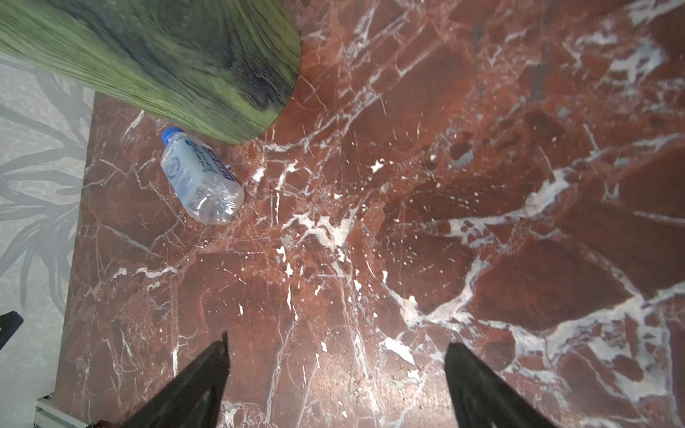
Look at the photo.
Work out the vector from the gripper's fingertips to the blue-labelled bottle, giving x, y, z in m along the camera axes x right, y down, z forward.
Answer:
(-0.139, -0.074, 0.179)
